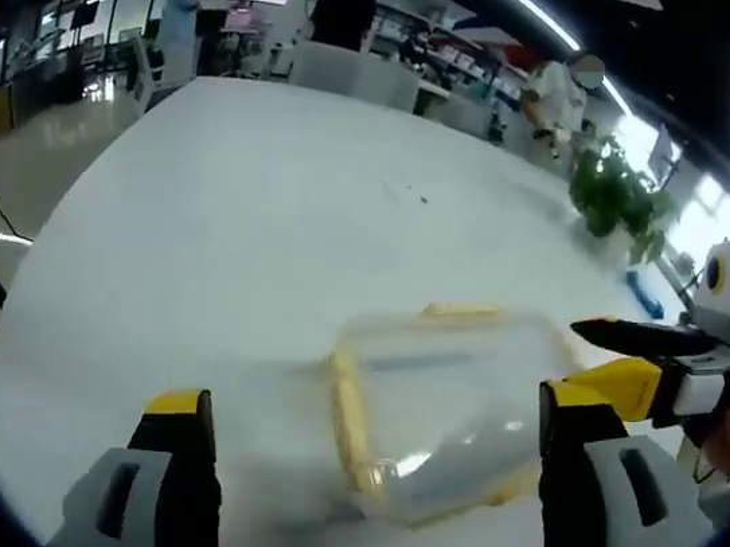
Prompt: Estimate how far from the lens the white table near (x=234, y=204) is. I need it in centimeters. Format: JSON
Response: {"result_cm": 27.8}

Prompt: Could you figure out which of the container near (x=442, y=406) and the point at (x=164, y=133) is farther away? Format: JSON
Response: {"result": "point at (x=164, y=133)"}

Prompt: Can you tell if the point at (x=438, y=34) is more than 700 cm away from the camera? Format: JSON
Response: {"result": false}

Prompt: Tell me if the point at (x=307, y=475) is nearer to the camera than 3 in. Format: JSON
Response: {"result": false}

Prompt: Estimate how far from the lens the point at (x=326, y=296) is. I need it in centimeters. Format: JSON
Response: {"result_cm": 23.7}

